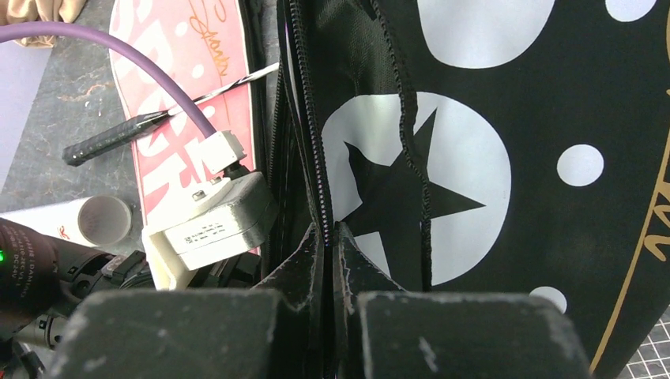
Operator: So how far away from us is the spot at column 175, row 154 in this picture? Use inches.
Robot: 16.3 inches
Operator: Would you say the spot at column 325, row 196 sits under 3 inches away from the camera? Yes or no?
Robot: no
Operator: Say which is more distant from the camera: the spot at column 211, row 31 or the spot at column 555, row 181.
Robot: the spot at column 211, row 31
Operator: From where the camera sits, does the spot at column 186, row 14 lie nearer than the spot at column 60, row 133? Yes or no?
Robot: yes
Operator: Is distance camera to the spot at column 58, row 215 smaller than 11 inches? Yes or no?
Robot: no
